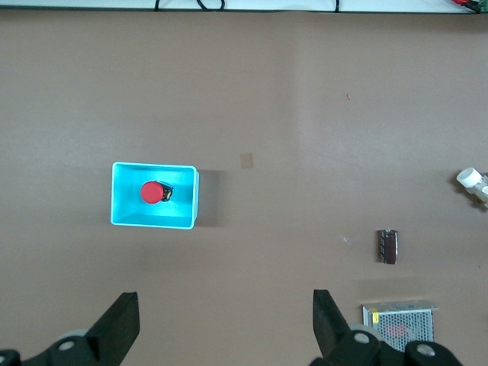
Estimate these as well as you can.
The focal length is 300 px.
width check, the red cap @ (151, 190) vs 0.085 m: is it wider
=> No.
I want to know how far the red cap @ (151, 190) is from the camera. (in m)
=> 0.495
